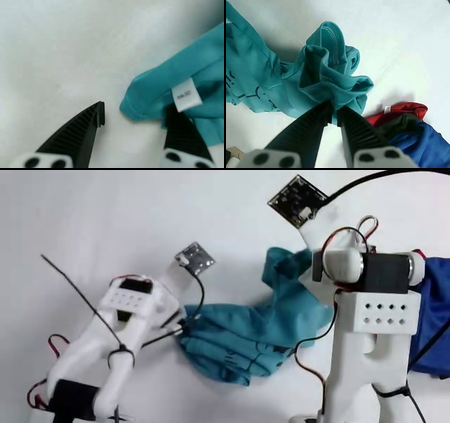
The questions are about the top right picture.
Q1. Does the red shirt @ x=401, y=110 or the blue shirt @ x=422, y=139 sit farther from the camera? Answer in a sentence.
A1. Looking at the red shirt @ x=401, y=110 and the blue shirt @ x=422, y=139, the one further back is the red shirt.

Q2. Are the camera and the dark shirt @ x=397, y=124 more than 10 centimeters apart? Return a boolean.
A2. True

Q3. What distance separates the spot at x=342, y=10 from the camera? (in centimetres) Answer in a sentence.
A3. The spot at x=342, y=10 lies at roughly 28.6 centimeters from the camera.

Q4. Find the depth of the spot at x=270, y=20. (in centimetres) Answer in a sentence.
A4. The camera's distance to the spot at x=270, y=20 comes out to 25.7 centimeters.

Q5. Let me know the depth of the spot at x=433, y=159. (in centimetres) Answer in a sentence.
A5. The z-distance from the camera to the spot at x=433, y=159 is 26.4 centimeters.

